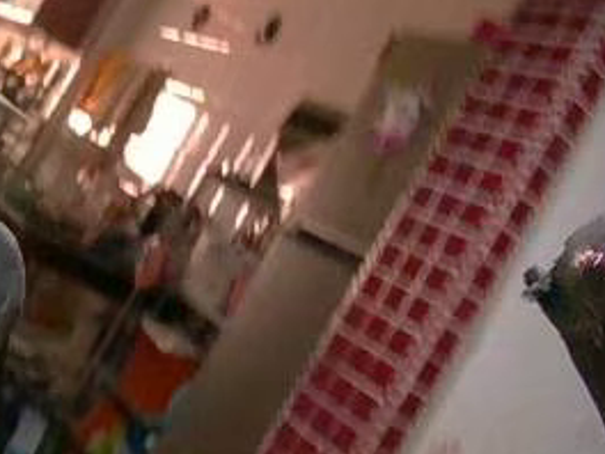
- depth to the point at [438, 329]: 1.081 m
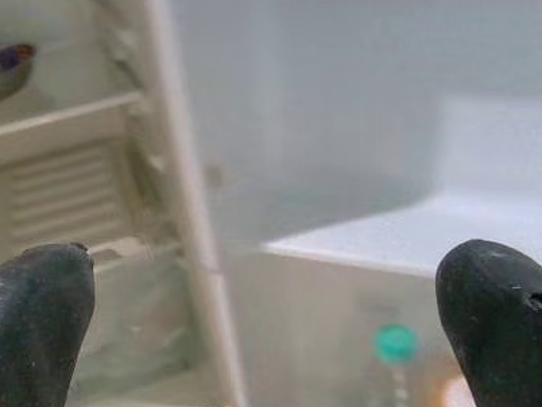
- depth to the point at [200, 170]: 0.317 m
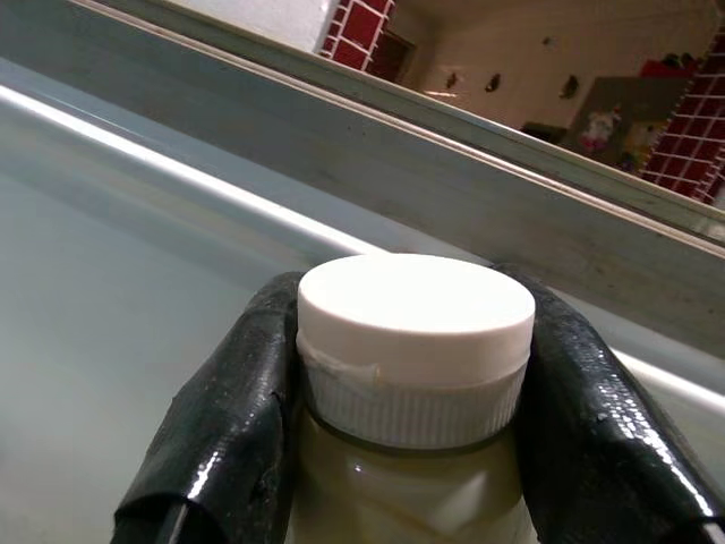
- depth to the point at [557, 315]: 0.076 m
